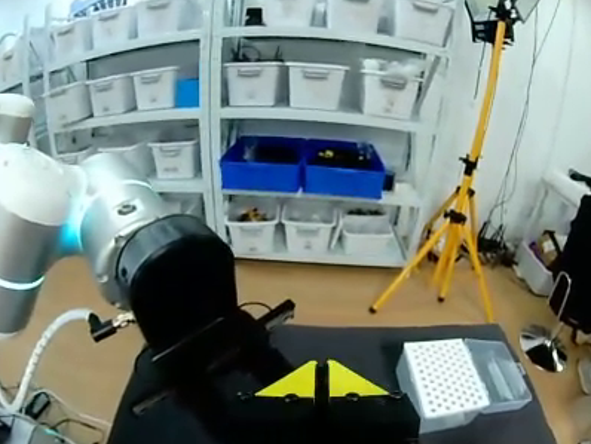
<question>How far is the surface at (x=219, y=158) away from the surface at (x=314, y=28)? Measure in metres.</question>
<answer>0.81</answer>
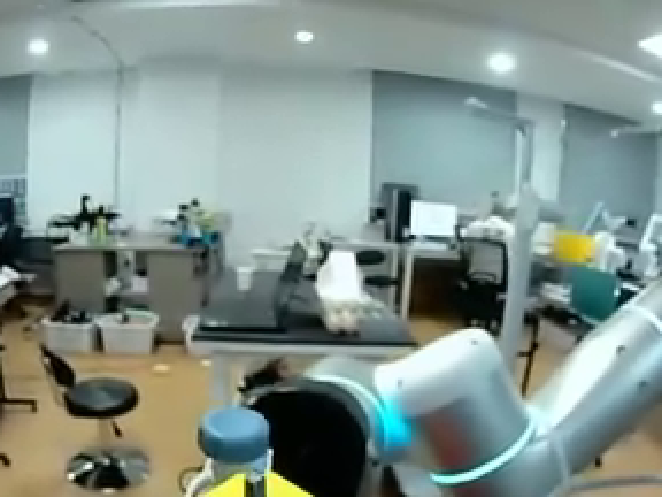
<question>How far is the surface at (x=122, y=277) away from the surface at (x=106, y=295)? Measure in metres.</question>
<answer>0.23</answer>
